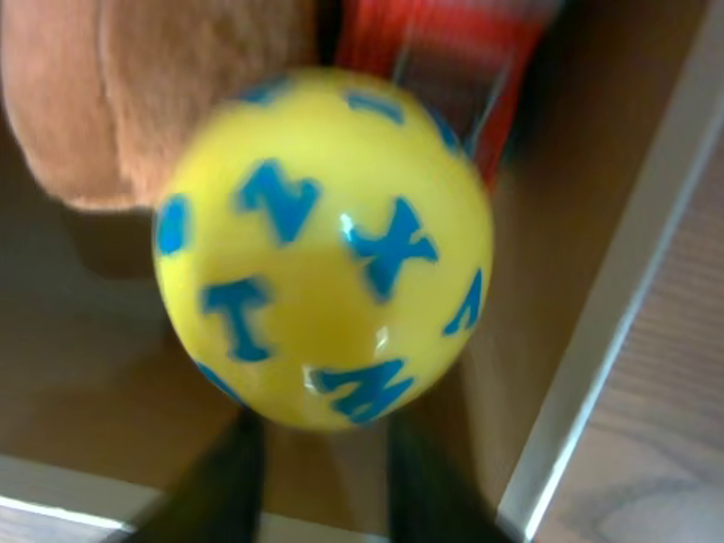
Q: Camera distance of pixel [490, 41]?
A: The z-distance from the camera to pixel [490, 41] is 109 millimeters.
Q: what depth is pixel [144, 279] at
A: Pixel [144, 279] sits 189 millimeters from the camera.
Q: What's farther from the viewpoint: pixel [626, 290] or pixel [157, 483]?
A: In this photo, of pixel [626, 290] and pixel [157, 483], the more distant one is pixel [157, 483].
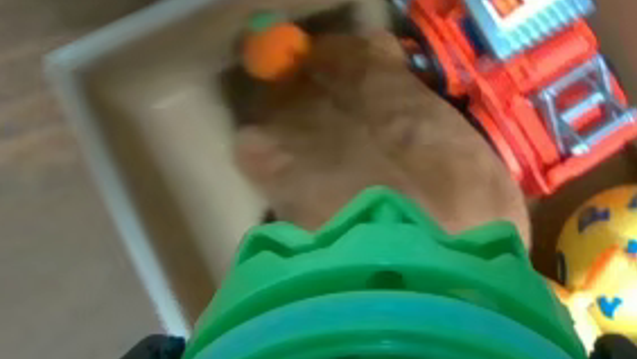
Q: Camera distance of pixel [538, 238]?
A: The z-distance from the camera to pixel [538, 238] is 287 millimeters.
Q: what depth is pixel [538, 217] at
A: Pixel [538, 217] sits 286 millimeters from the camera.
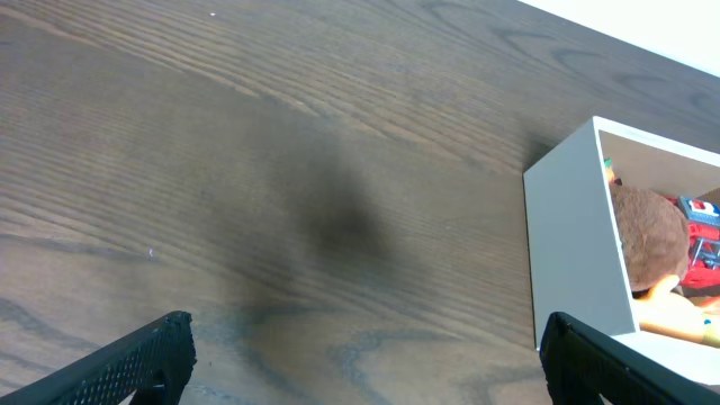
Q: Camera distance of pixel [183, 254]?
A: The z-distance from the camera to pixel [183, 254] is 281 millimeters.
Q: what depth is pixel [478, 72] at
A: Pixel [478, 72] sits 462 millimeters from the camera.
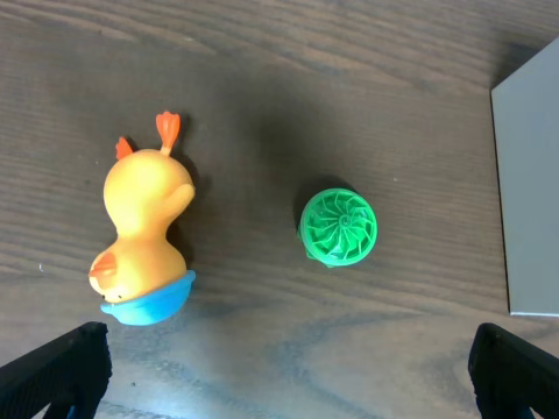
Q: Camera distance of pixel [404, 341]?
A: The z-distance from the camera to pixel [404, 341] is 262 millimeters.
Q: what depth is pixel [153, 139] at
A: Pixel [153, 139] sits 271 millimeters from the camera.
